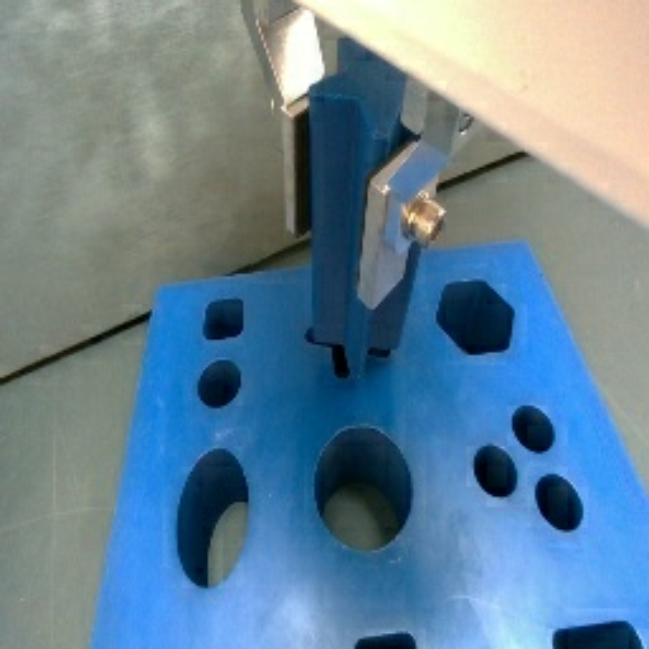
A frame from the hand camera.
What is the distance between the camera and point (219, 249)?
about 30.2 centimetres

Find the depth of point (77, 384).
about 27.1 centimetres

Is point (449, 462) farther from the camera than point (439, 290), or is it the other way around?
point (439, 290)

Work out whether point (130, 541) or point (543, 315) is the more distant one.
point (543, 315)

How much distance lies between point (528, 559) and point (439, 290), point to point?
about 11.2 centimetres

